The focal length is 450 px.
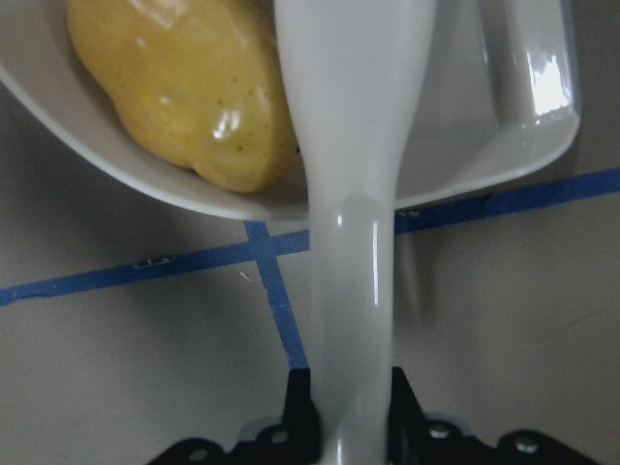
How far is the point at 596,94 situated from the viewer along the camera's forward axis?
162mm

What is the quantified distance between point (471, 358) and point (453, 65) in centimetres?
13.3

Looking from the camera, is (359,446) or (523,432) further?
(359,446)

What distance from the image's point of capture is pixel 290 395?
138 mm

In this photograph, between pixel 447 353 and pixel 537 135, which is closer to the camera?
pixel 537 135

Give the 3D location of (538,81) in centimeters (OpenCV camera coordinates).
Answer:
(8.2, -5.5, 16.1)

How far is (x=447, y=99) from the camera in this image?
6.60 inches

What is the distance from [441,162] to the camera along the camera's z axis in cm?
17.0

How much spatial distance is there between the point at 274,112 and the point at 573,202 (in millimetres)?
126

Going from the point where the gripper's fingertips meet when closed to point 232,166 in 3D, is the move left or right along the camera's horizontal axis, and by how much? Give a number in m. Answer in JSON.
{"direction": "left", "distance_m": 0.036}

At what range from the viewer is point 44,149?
19.9 centimetres

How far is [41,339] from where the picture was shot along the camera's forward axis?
244 mm

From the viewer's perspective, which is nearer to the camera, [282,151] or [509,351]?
[282,151]

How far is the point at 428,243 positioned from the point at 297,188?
0.207ft

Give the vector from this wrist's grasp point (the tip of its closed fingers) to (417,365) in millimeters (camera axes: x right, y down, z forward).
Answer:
(39, 6, 58)

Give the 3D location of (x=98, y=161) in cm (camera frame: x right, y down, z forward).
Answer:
(-6.6, -2.2, 13.8)

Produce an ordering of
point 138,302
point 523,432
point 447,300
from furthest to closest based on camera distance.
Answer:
1. point 138,302
2. point 447,300
3. point 523,432

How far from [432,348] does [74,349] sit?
0.19 m

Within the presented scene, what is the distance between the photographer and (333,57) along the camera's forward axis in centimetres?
11.9

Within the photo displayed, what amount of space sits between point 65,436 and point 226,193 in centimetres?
21.9

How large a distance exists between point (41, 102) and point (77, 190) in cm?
8.8

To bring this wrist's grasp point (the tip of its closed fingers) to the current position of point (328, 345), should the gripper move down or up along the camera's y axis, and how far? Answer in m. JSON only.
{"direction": "up", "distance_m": 0.025}

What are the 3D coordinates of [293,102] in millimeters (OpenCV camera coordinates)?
(-5, -37, 127)

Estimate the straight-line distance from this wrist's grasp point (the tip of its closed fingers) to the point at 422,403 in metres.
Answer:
0.09

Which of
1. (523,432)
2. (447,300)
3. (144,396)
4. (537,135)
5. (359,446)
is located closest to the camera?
(523,432)

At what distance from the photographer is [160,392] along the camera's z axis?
0.815 ft

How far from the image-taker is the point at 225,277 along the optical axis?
0.699 ft
